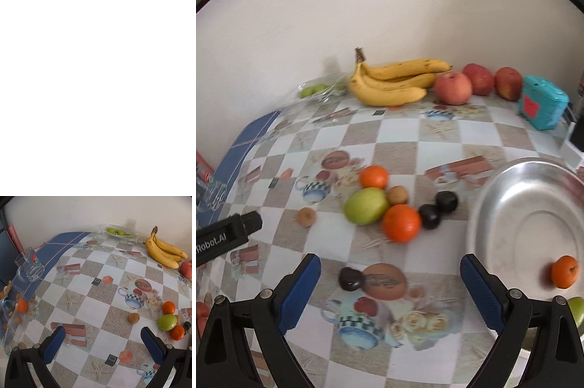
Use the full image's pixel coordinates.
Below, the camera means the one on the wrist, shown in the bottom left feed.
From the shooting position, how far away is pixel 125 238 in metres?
0.28

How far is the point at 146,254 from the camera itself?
1.004 ft

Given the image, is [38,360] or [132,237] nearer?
[38,360]

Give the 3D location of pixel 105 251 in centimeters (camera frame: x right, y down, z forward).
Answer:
(3.3, -15.1, 31.4)

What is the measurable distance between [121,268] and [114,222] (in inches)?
11.43

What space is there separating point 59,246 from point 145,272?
16.25 inches

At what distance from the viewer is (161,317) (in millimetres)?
162

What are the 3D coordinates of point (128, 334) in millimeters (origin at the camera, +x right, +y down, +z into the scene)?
(70, 91, 172)

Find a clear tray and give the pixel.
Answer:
(121, 233)

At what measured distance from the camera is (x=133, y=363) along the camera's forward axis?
0.14m

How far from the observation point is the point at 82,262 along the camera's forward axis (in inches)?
11.59

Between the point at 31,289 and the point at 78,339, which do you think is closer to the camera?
the point at 78,339

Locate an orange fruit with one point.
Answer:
(21, 306)

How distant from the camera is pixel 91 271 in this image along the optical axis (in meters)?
0.27

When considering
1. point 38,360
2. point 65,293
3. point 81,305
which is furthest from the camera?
point 65,293

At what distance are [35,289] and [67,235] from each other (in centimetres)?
39.6

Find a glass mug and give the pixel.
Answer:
(29,265)

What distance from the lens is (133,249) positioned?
0.32 metres

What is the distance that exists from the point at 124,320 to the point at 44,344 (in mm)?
167

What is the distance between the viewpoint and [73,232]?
1.582 ft
